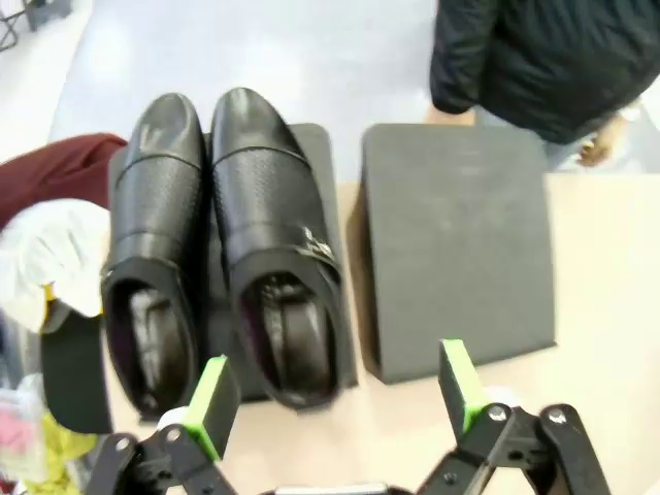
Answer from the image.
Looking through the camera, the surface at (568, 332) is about 436 millimeters away.
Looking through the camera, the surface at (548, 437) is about 80 millimeters away.
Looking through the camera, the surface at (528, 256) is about 362 millimeters away.
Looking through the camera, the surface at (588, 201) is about 500 millimeters away.
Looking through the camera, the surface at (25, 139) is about 1354 millimeters away.
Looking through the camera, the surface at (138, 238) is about 231 millimeters away.
